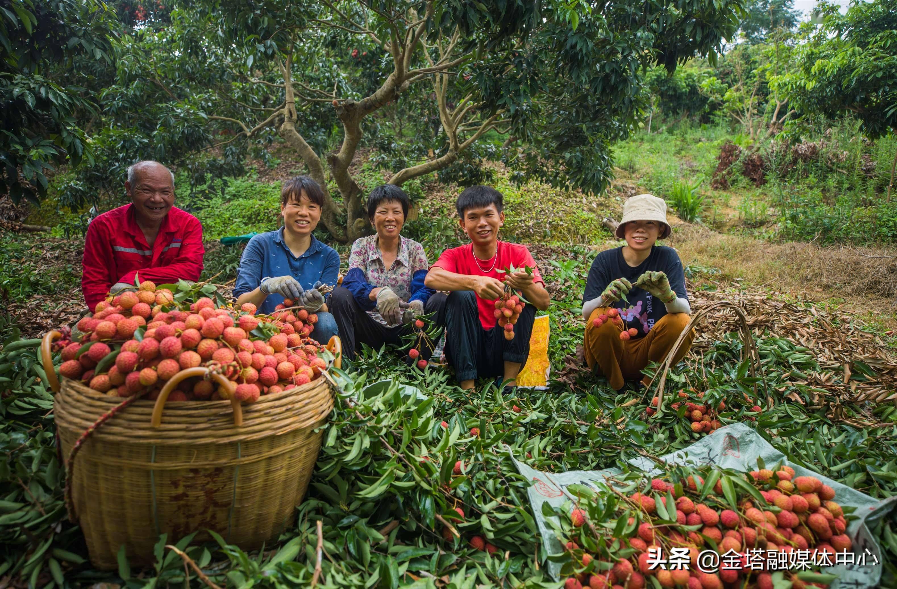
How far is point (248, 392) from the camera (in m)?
1.22
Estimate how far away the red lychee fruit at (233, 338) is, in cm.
135.9
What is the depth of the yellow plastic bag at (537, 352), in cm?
277.7
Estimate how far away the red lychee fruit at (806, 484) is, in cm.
142.7
